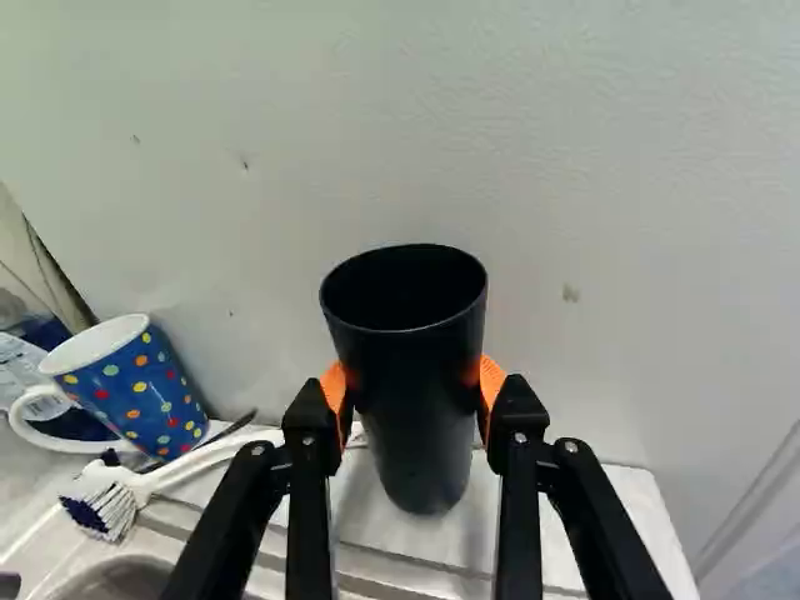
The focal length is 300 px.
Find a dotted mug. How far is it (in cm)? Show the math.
Pixel: (118, 368)
Edges: (107, 425), (149, 318)
Apparent size = √((149 - 107)² + (425 - 318)²) = 115 px
Actual size ≈ 10.6 cm
Depth = focal length × actual size / apparent size = 300 × 10.6 / 115 = 27.7 cm
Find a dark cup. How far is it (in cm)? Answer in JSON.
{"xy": [404, 306], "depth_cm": 18.5}
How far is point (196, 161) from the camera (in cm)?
19.9
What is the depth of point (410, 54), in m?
0.14
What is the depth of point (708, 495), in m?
0.24
